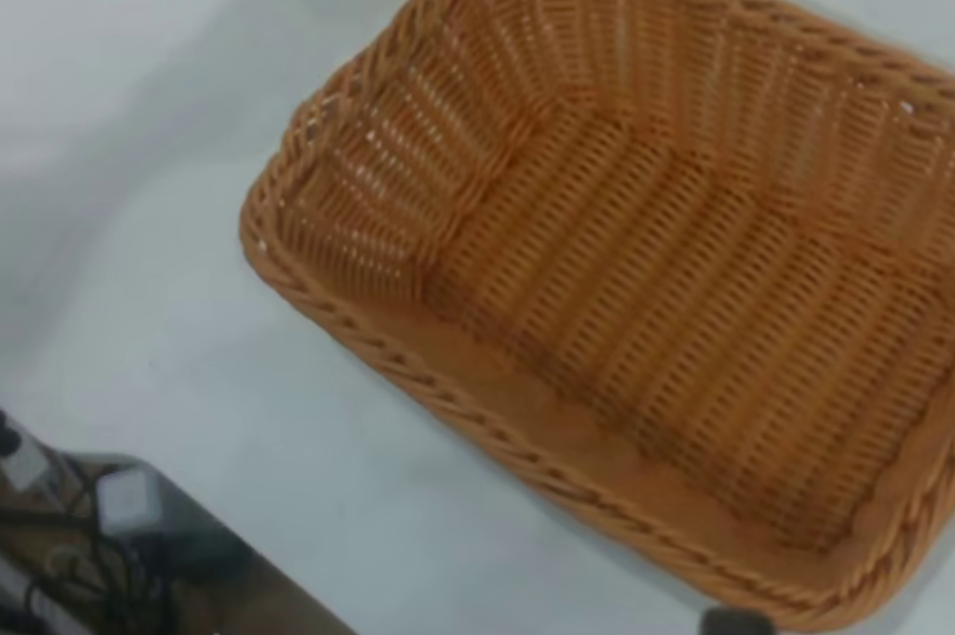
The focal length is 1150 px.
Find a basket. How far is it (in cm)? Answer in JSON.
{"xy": [737, 272], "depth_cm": 49.0}
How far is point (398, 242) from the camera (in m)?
0.505
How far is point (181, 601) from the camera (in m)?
1.429
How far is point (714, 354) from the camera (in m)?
0.478
